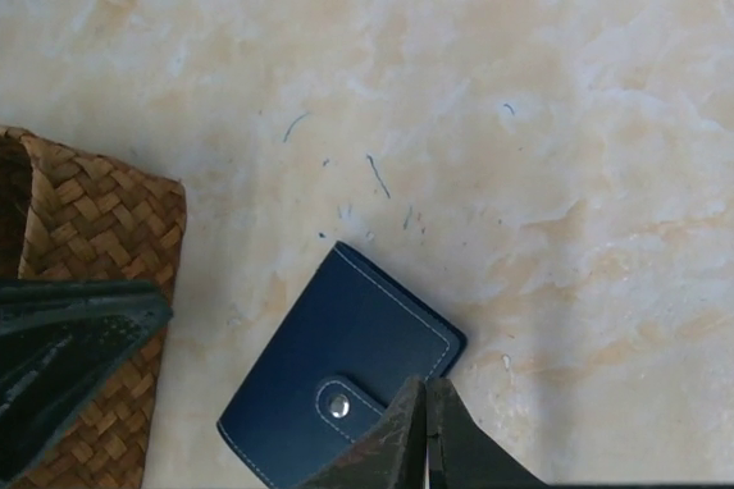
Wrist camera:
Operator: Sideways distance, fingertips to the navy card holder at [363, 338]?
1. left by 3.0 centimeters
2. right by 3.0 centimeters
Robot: 1.
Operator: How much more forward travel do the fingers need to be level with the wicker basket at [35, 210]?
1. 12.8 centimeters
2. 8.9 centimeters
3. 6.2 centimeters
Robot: 2.
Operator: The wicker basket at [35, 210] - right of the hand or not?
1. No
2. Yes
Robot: 1.
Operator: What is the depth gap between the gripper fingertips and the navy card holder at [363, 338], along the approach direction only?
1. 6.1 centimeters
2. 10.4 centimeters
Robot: 1.
